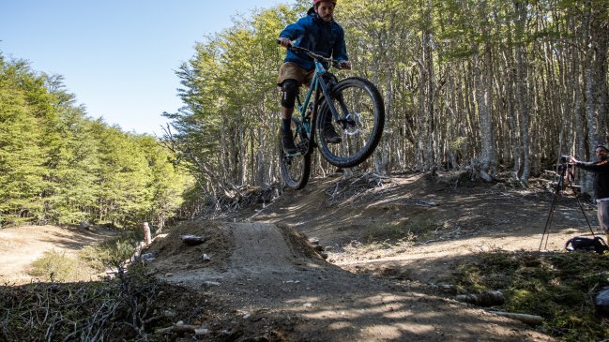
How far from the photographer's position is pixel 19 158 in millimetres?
22250

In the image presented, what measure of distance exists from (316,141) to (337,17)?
1331 centimetres

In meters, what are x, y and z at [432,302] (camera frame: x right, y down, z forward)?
(1.68, 1.72, 4.70)

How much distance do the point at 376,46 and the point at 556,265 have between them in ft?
42.3

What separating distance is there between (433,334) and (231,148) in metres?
30.0

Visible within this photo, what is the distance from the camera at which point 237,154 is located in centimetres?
3369

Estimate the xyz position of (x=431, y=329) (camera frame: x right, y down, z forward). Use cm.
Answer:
(137, 172, 388)

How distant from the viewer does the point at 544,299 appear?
5652 millimetres

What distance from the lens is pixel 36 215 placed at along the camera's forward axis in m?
26.0

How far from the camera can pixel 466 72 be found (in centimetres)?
1967

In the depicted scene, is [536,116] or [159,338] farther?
[536,116]

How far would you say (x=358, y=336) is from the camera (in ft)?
11.8

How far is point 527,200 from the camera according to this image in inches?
467

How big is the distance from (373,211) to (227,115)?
15682mm

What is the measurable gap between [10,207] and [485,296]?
27.3m

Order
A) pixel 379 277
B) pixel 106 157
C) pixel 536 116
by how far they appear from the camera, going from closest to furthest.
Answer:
pixel 379 277
pixel 536 116
pixel 106 157

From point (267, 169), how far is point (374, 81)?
56.0ft

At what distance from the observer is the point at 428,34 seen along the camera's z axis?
16.1 m

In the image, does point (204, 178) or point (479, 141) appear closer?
point (479, 141)

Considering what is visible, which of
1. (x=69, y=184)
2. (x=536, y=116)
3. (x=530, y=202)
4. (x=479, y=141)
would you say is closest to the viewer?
(x=530, y=202)

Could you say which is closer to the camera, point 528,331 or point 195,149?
point 528,331

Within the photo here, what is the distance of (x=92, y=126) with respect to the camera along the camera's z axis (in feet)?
117

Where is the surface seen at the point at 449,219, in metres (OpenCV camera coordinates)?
(4.58, 1.54, 11.29)
